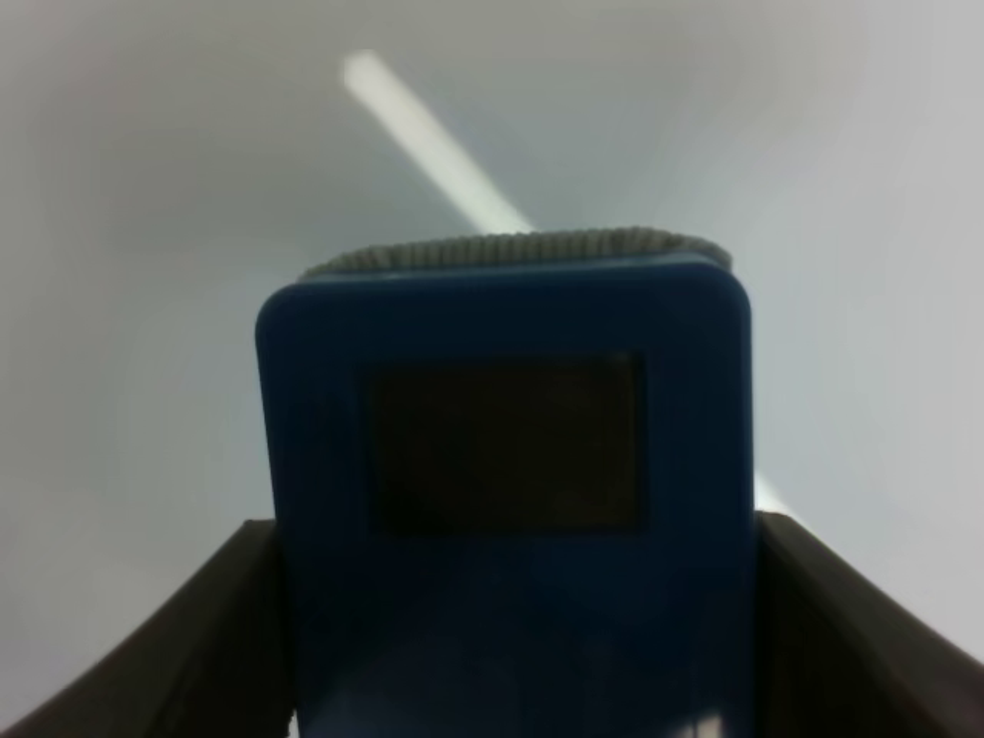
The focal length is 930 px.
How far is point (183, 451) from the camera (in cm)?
20.0
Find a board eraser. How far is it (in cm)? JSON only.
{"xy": [508, 462], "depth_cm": 10.1}
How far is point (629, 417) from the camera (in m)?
0.099
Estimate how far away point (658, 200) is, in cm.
20.1
